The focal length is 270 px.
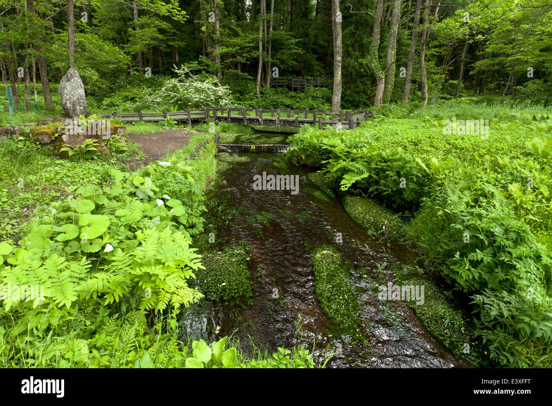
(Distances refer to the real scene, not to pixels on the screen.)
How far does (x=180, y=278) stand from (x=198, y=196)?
11.8 feet

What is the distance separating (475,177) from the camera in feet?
18.1

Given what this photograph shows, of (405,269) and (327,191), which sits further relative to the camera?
(327,191)

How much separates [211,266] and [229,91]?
23.8m

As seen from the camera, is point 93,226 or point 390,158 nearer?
point 93,226

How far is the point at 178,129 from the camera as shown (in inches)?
644

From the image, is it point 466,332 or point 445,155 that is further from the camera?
point 445,155

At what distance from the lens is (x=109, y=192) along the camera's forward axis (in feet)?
15.9

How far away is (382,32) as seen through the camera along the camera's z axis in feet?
99.3

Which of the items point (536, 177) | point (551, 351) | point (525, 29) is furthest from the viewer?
point (525, 29)

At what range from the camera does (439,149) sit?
7.67 meters

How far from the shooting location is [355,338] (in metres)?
3.69

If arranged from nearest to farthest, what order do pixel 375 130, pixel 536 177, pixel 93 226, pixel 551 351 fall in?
pixel 551 351 < pixel 93 226 < pixel 536 177 < pixel 375 130

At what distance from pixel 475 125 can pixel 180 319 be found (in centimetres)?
1293

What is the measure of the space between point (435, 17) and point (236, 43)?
1793 cm

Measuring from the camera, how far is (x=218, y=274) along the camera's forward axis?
4.87m

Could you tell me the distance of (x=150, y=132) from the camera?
13.8m

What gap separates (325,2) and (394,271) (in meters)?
42.6

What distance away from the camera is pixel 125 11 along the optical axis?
29.1m

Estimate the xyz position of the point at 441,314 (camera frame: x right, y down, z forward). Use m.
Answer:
(2.51, 1.70, 4.05)

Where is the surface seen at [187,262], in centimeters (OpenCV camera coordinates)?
(-119, 80, 360)

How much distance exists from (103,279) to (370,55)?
65.8ft

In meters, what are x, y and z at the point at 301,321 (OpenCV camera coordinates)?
(0.38, 1.75, 3.93)
